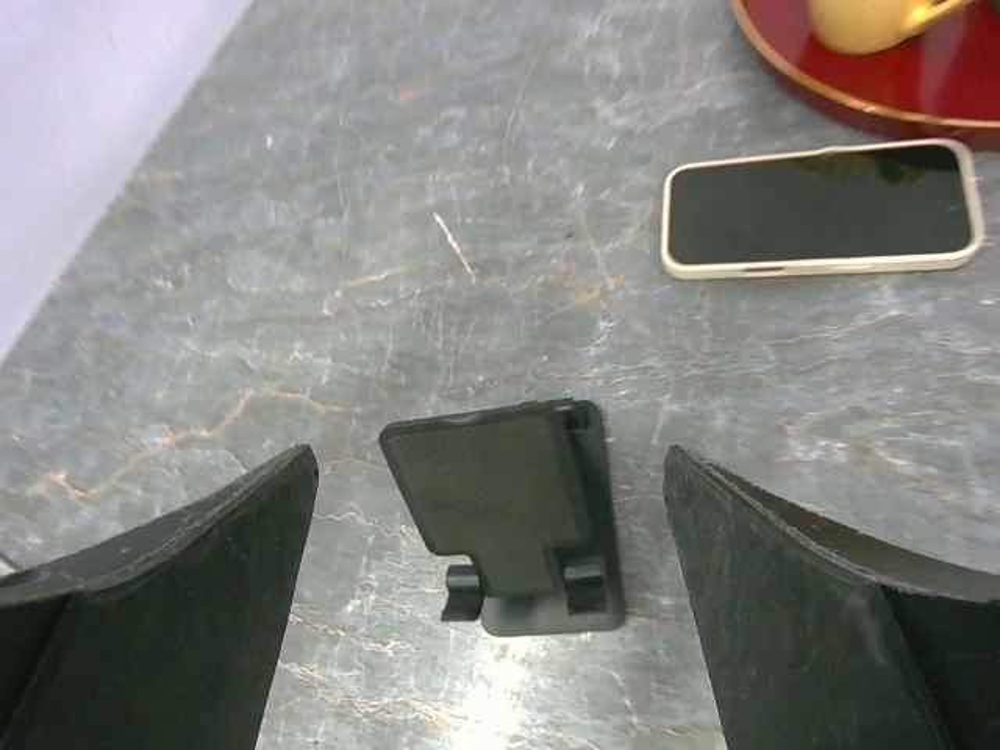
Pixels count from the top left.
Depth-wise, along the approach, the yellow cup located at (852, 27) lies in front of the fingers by 30 cm.
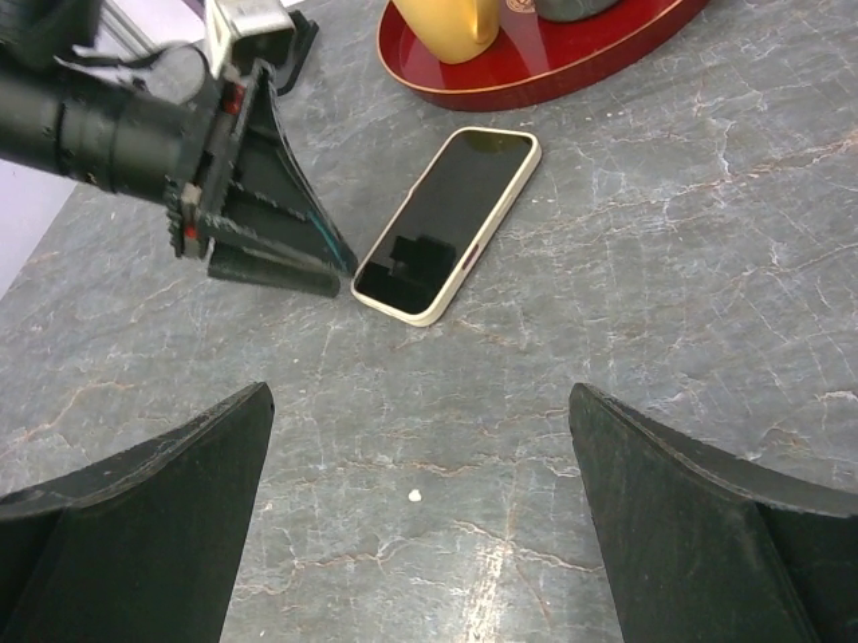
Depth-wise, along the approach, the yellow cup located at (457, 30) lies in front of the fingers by 36 cm.
